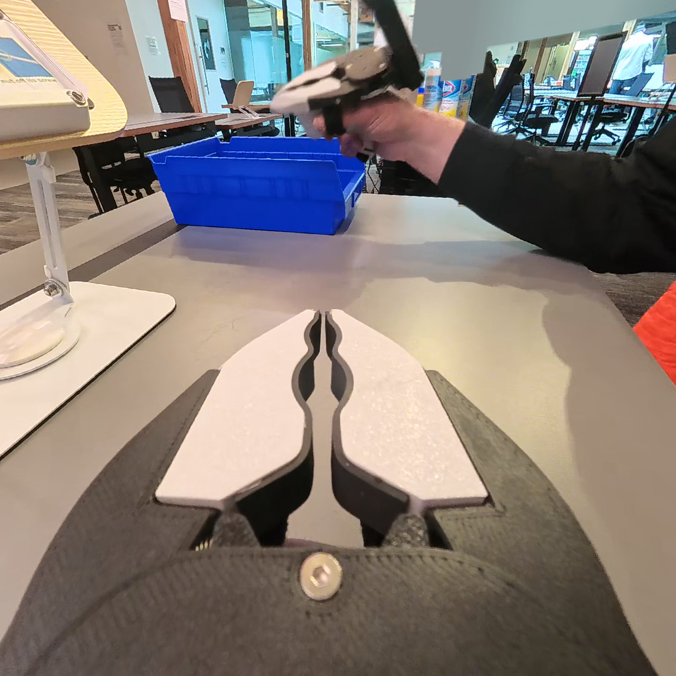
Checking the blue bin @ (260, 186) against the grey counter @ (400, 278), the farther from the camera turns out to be the blue bin.
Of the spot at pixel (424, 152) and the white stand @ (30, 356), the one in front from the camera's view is the white stand @ (30, 356).
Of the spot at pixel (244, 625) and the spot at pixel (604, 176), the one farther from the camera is the spot at pixel (604, 176).
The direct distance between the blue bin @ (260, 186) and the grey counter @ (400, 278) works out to 24.0 centimetres.
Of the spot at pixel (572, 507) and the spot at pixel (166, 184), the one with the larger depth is the spot at pixel (166, 184).
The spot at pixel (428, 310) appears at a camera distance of 34.4 centimetres.
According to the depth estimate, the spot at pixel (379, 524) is 7.1 centimetres from the camera.
